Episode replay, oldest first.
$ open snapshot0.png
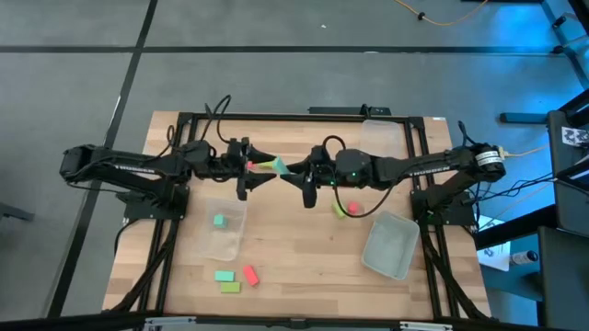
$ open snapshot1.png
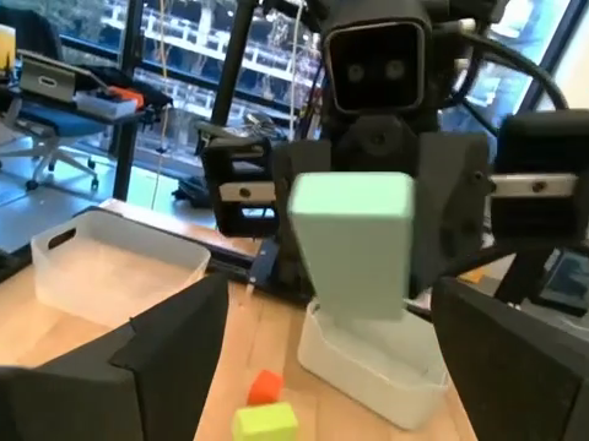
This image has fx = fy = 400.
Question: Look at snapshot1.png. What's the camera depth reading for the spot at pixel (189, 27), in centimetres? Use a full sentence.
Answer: The scene depth at the spot at pixel (189, 27) is 317.9 cm.

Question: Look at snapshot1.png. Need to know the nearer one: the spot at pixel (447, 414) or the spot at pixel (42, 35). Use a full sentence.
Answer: From the camera's viewpoint, the closer of the spot at pixel (447, 414) and the spot at pixel (42, 35) is the spot at pixel (447, 414).

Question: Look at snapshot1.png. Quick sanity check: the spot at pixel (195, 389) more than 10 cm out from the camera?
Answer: Nope.

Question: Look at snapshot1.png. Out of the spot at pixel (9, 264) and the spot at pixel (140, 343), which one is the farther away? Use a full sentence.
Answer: Of the spot at pixel (9, 264) and the spot at pixel (140, 343), the one farther from the camera is the spot at pixel (9, 264).

